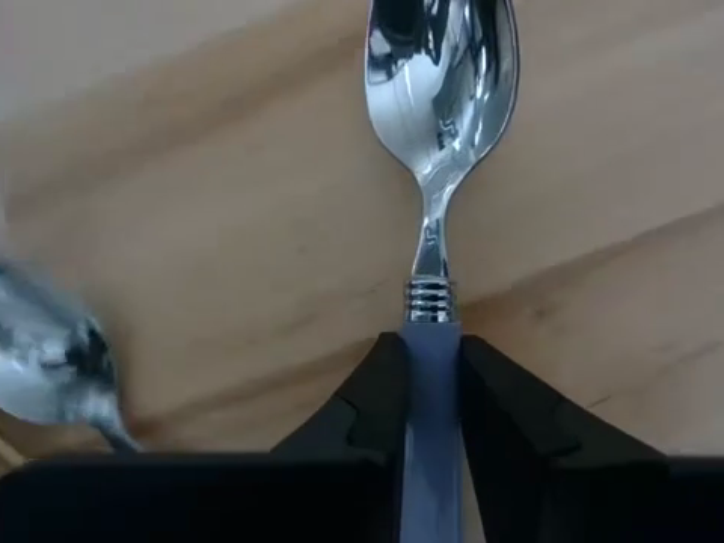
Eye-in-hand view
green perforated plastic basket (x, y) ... Green perforated plastic basket not found.
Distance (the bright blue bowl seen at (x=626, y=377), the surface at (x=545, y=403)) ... Not in view.
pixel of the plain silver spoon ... (x=435, y=91)
